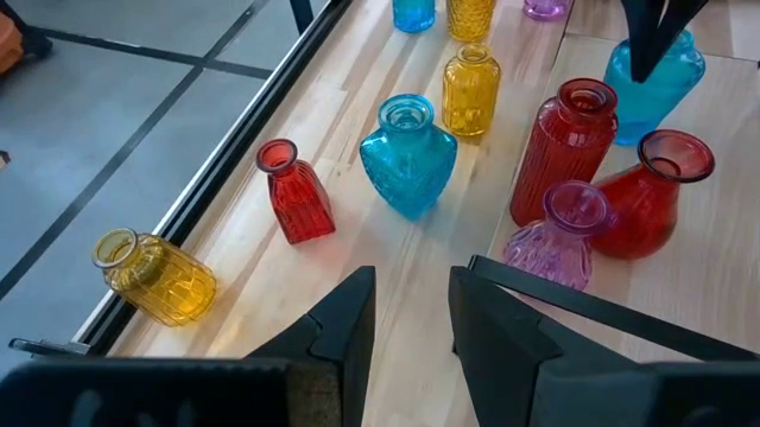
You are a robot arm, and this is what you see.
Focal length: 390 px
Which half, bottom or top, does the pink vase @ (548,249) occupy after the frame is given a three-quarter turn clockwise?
top
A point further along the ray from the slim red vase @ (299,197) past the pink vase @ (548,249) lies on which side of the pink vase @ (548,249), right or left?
right
